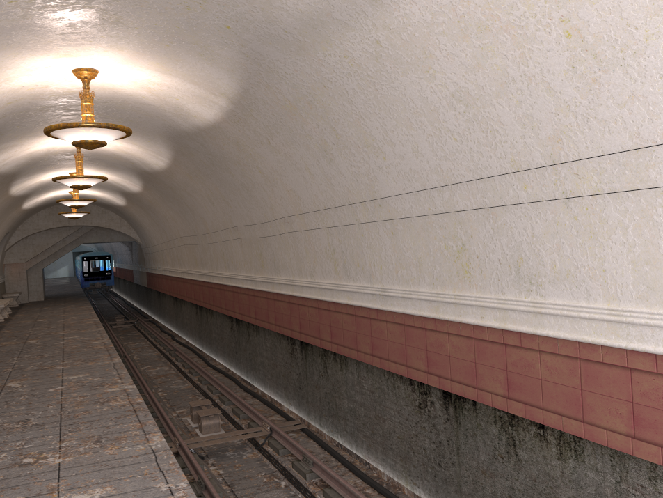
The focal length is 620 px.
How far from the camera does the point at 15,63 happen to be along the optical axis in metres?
6.66

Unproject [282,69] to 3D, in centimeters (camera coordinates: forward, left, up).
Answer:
(605, 49, 176)

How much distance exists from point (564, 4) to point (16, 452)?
5.73m

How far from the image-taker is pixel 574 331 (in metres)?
4.28

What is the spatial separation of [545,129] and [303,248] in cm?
522

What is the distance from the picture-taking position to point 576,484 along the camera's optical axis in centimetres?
450

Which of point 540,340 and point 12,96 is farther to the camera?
point 12,96

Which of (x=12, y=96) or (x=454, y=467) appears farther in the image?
(x=12, y=96)

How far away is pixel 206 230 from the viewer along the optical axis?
46.6 ft

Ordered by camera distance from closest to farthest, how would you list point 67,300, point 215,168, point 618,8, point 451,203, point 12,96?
1. point 618,8
2. point 451,203
3. point 12,96
4. point 215,168
5. point 67,300

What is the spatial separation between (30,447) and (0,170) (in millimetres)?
8134

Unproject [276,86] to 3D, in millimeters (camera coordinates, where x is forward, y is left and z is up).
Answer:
(6456, 577, 1708)

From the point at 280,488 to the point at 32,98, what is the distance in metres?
6.01

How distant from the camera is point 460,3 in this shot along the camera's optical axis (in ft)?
12.8

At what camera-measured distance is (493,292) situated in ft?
16.6

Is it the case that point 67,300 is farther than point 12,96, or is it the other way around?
point 67,300

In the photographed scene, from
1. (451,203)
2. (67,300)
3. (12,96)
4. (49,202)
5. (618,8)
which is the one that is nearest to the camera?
(618,8)

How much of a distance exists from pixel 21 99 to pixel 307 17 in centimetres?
500

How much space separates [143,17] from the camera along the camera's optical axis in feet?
19.1

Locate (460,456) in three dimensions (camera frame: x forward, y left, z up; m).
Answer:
(5.83, -1.22, -1.95)

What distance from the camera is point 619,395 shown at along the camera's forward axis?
3.98 m

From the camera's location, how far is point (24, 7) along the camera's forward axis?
5330 millimetres

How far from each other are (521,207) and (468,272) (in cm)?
96
